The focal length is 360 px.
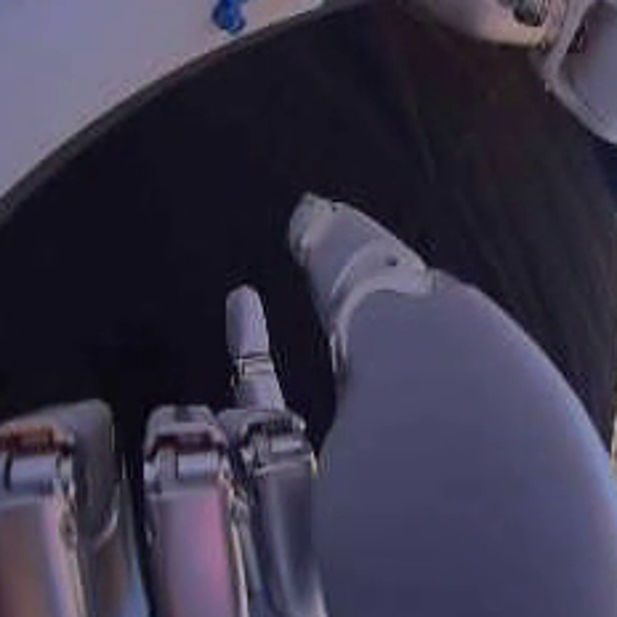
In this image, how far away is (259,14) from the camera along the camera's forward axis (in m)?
0.290

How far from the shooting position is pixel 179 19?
0.219m

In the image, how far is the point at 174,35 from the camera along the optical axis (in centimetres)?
22.8

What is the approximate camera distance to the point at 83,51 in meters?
0.170

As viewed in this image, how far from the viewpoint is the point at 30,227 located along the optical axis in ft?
0.692

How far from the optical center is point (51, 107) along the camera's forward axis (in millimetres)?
178

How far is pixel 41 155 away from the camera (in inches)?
7.78
